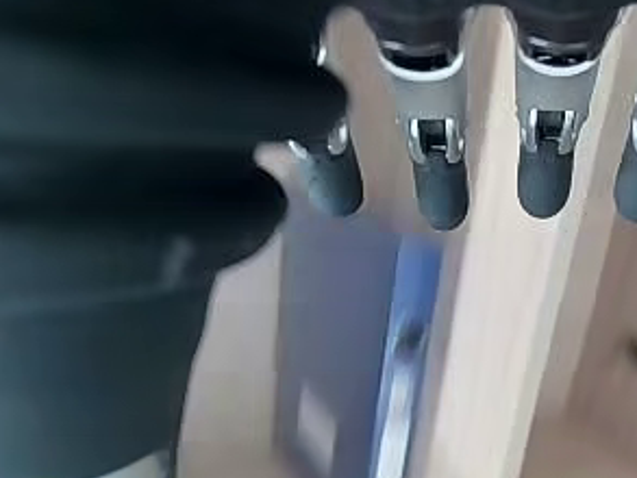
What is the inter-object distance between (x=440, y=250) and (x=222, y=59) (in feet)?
1.399

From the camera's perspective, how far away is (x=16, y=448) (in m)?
0.065

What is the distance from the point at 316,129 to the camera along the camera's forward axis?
7.1cm

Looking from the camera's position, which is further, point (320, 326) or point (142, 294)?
point (320, 326)

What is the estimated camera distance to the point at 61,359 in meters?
0.062

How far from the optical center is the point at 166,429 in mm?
77

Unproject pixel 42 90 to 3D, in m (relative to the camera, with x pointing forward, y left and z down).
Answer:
(0.051, 0.018, -0.009)

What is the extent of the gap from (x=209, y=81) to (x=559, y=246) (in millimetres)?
361

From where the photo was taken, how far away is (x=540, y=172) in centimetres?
16.6

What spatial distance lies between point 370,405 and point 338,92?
0.457 metres

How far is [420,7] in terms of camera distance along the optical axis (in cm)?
8.3

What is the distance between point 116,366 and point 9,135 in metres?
0.024

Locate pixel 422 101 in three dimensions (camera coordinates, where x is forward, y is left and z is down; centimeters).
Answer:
(15.0, -2.2, -2.8)

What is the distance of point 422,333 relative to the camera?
48.9 centimetres

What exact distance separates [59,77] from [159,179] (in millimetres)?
11

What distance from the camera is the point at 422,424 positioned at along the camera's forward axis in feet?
1.653

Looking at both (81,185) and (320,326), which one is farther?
(320,326)

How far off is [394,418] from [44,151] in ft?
1.579

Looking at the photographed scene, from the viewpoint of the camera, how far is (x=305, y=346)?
0.605 m

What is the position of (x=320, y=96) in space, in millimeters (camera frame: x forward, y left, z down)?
(69, 0, -13)
